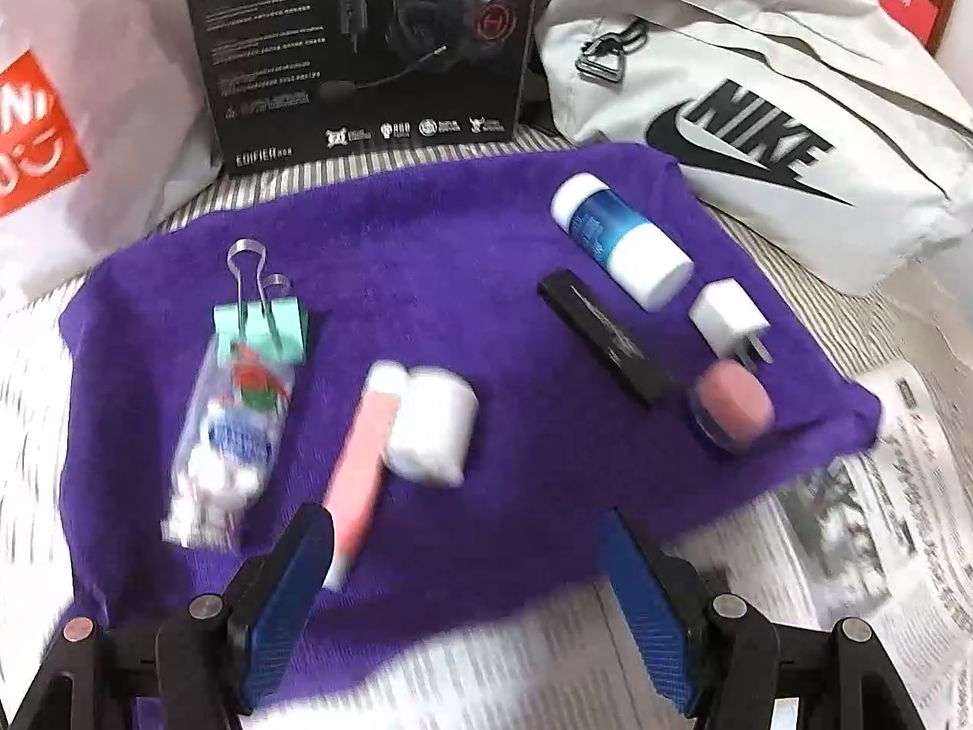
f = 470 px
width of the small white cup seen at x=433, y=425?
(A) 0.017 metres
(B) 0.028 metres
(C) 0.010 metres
(B)
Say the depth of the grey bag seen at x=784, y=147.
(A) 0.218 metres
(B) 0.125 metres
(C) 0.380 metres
(A)
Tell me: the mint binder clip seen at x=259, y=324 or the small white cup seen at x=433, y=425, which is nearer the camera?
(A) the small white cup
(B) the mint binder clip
(A)
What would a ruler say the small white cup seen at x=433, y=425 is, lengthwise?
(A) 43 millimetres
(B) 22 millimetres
(A)
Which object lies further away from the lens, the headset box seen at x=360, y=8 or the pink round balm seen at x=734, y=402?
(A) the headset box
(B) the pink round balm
(A)
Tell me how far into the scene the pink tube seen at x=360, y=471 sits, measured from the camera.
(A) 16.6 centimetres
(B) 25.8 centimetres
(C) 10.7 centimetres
(A)
